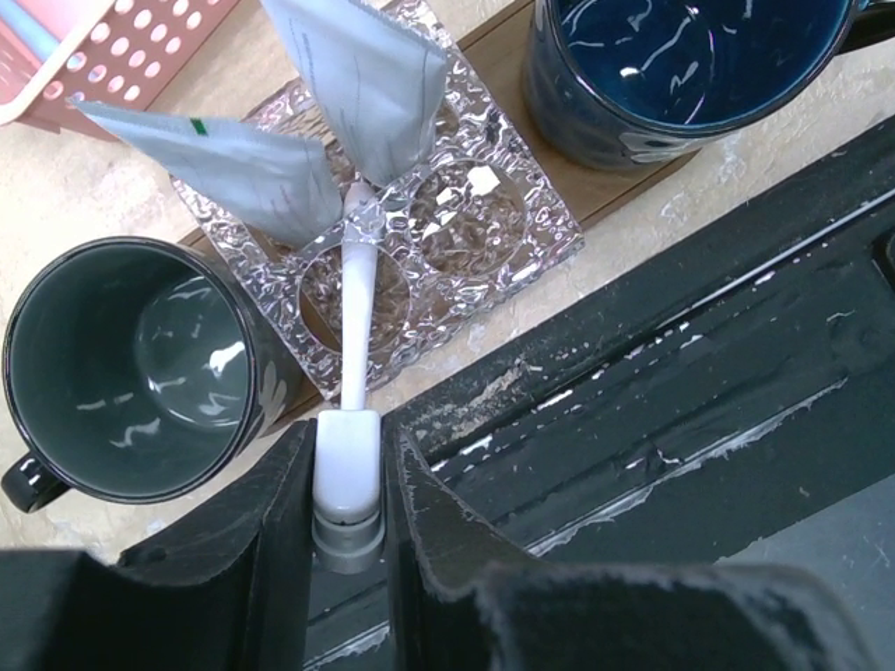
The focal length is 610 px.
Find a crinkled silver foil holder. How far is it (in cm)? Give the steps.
Position in the image: (471, 224)
Endpoints: (248, 291), (502, 115)
Span in pixels = √((502 - 248)² + (291 - 115)²) = 309 px
Actual span ≈ 9.9 cm
Distance from the camera = focal length · actual span / span in pixels = 610 · 9.9 / 309 = 19.5 cm
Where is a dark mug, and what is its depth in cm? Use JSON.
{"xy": [154, 373], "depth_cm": 28.3}
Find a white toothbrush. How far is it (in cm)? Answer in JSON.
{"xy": [347, 510], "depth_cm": 11.7}
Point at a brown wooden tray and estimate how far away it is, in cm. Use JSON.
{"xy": [595, 192], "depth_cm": 26.7}
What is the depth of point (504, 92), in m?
0.265
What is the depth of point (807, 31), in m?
0.183
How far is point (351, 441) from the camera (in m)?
0.127
